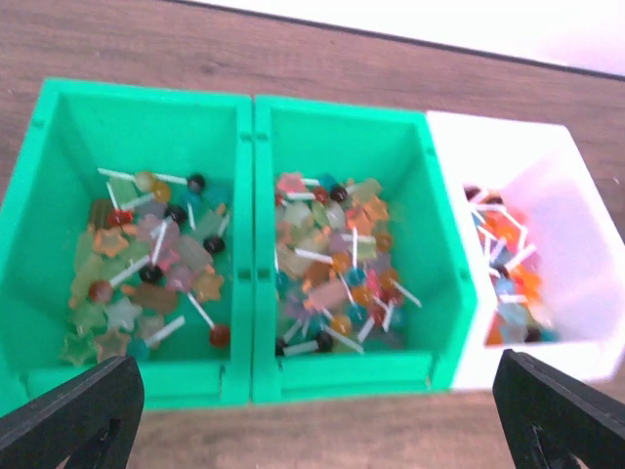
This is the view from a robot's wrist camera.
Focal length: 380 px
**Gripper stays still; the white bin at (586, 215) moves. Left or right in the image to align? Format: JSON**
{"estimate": "left"}

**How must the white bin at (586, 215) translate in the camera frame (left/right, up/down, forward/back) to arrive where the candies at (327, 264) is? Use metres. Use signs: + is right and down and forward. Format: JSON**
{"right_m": -0.183, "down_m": 0.035, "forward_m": 0.004}

